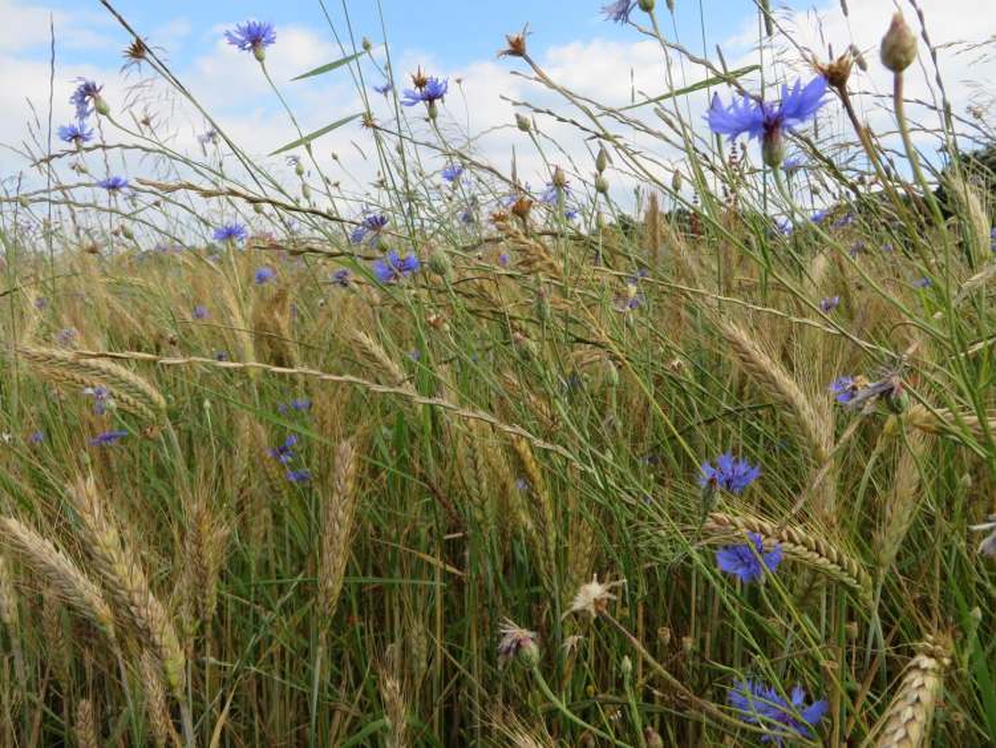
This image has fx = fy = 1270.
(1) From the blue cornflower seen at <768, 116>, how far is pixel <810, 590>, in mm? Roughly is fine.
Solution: 184 millimetres.
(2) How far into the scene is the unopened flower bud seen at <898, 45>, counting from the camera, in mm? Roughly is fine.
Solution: 369 millimetres.
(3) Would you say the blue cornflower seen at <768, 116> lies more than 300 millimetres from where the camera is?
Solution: Yes.
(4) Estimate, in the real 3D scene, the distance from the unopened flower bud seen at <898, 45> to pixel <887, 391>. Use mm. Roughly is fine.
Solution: 116 millimetres.
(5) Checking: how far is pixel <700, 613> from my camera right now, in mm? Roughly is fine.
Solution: 601 millimetres.
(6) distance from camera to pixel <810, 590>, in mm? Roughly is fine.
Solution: 496 millimetres.
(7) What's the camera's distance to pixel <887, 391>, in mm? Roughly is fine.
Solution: 425 millimetres.
